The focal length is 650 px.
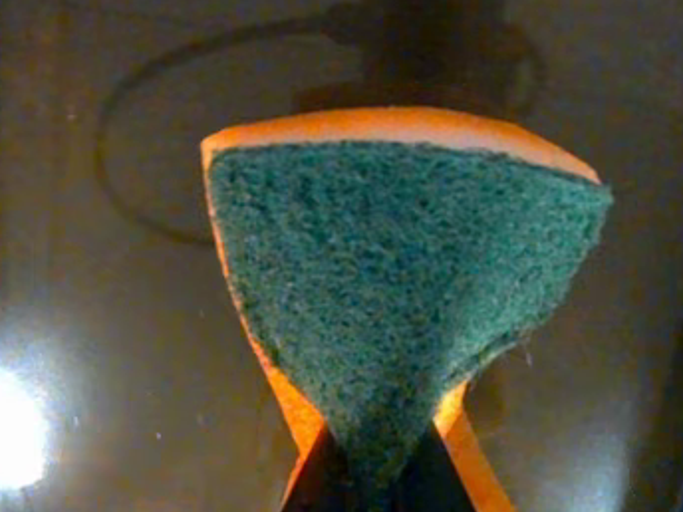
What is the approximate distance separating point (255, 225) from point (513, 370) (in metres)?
0.077

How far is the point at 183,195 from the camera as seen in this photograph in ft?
0.431

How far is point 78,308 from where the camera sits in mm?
145

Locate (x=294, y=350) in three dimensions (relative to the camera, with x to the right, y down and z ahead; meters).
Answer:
(-0.006, 0.012, 0.085)

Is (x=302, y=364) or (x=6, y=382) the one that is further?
(x=6, y=382)

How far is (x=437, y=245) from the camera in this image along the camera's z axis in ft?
0.267

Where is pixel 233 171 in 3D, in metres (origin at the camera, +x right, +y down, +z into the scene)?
(-0.014, -0.011, 0.085)

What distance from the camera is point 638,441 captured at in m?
0.139

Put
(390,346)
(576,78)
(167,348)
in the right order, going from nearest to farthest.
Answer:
(390,346), (576,78), (167,348)

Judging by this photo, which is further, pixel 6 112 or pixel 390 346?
pixel 6 112

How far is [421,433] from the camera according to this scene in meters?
0.083

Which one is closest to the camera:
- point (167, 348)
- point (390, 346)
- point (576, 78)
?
point (390, 346)

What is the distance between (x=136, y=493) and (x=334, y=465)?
10.1 centimetres

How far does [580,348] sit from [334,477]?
0.260 ft

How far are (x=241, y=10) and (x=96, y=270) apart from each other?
0.207ft

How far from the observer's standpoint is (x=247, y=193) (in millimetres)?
84

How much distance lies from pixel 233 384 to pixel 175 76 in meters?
0.068

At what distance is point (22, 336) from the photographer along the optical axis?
0.149m

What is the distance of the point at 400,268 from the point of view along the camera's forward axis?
82 mm

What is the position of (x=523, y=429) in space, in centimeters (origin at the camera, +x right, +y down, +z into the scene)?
(4.0, 3.8, 14.2)

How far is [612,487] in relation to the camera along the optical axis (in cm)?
14.3

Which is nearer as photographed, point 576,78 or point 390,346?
point 390,346

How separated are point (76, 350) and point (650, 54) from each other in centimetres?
13.4
